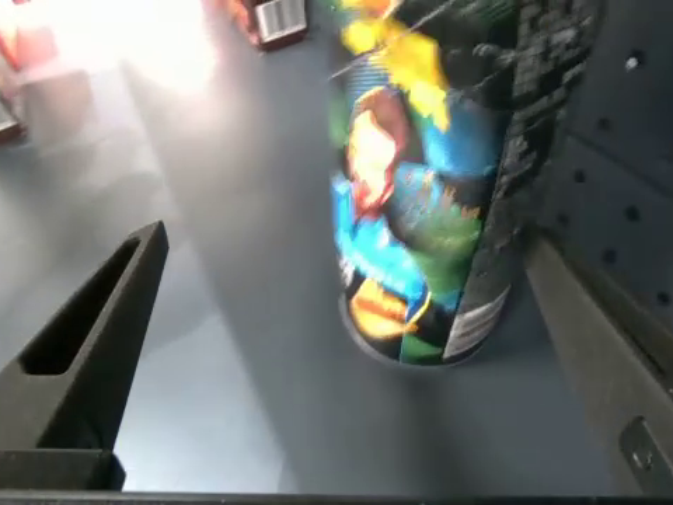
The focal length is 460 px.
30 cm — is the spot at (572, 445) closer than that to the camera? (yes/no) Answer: yes
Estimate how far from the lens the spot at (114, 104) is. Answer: 35.3 cm from the camera.
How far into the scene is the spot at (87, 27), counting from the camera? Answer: Maybe 44.6 cm.
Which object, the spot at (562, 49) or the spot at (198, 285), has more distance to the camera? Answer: The spot at (198, 285) is farther.
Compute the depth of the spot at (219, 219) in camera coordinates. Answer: Estimated at 26.9 cm.
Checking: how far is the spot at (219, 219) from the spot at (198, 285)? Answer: Approximately 4.5 cm.
